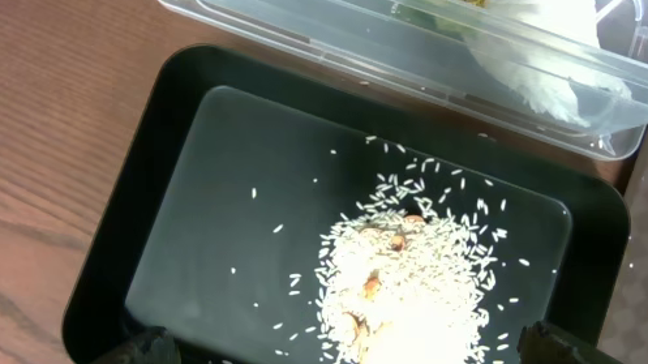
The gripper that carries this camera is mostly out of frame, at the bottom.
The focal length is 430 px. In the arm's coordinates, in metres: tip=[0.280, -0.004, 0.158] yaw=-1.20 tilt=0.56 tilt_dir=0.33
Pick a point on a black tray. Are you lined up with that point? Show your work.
Black tray: pixel (258, 133)
Spot straight below the gripper: (335, 281)
Gap right in the picture ~ -0.049 m
Gap up in the picture ~ 0.091 m
Picture right, in the arm's axes = (cos(yaw), sin(yaw)) = (cos(-1.20), sin(-1.20)) = (0.362, -0.932)
Picture up, in the arm's axes = (-sin(yaw), cos(yaw)) = (0.932, 0.362)
Move = gap right * picture right + gap up * picture up = -0.049 * (0.362, -0.932) + 0.091 * (0.932, 0.362) = (0.067, 0.079) m
Goal = tip + move = (0.280, -0.004) + (0.067, 0.079) = (0.347, 0.075) m
Length of the move = sqrt(0.067**2 + 0.079**2) = 0.104 m
Lined up (within 0.02 m)? 0.104 >= 0.02, so no
